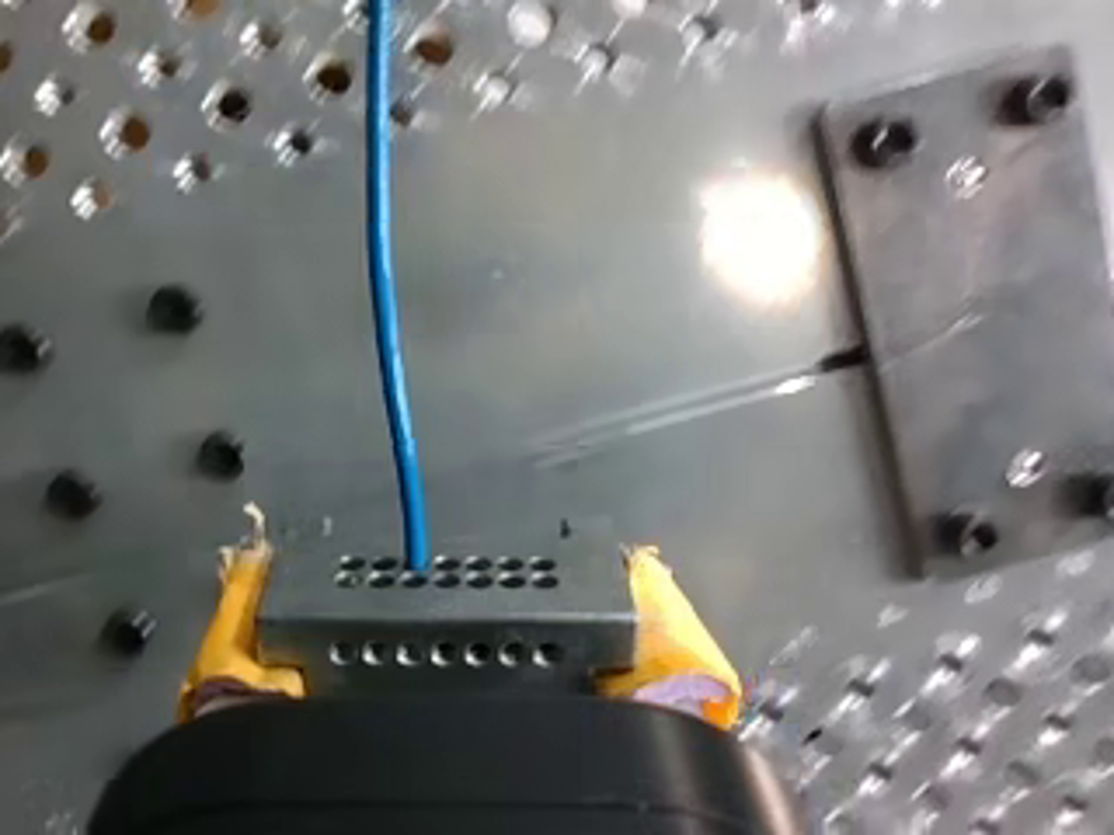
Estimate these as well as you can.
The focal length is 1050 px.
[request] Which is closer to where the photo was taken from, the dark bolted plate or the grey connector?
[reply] the grey connector
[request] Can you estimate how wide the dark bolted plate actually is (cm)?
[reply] Around 4.9 centimetres, I'd say.
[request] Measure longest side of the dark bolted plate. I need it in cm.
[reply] Best guess, 9.8 centimetres.
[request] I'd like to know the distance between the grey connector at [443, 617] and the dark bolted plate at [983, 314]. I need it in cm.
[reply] Estimated: 15.2 centimetres.
